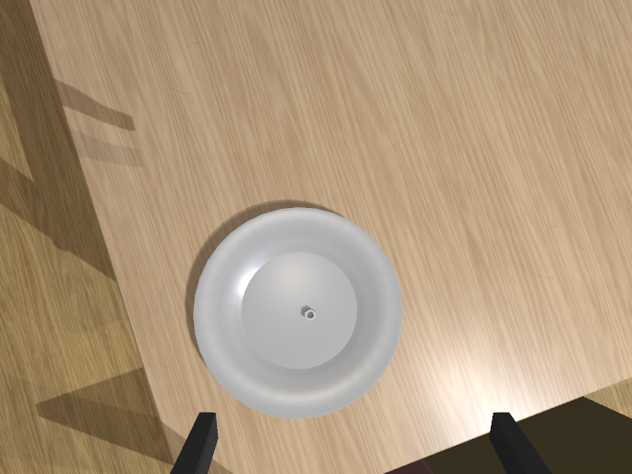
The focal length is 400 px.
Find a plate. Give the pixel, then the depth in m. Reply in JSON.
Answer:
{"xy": [274, 301], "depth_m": 0.371}

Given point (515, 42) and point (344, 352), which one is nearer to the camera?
point (344, 352)

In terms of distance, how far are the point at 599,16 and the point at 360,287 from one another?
0.38 metres

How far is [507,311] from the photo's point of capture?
15.34 inches

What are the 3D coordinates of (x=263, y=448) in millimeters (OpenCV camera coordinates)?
(-48, 195, 366)

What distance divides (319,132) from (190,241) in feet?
0.53

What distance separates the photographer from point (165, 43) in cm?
38.4

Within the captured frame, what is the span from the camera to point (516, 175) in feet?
1.31

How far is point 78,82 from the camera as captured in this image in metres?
0.38

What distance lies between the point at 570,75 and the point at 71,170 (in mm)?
1026

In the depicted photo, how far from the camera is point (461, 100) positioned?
0.40 m

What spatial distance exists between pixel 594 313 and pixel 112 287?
95.4 centimetres

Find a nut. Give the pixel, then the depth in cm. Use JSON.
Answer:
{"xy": [305, 314], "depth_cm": 36.7}

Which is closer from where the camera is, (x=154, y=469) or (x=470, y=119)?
(x=470, y=119)

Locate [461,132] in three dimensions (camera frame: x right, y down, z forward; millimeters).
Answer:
(146, -104, 398)

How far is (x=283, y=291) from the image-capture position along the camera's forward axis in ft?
1.22

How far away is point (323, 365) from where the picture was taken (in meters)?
0.37

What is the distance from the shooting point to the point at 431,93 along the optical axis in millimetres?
398
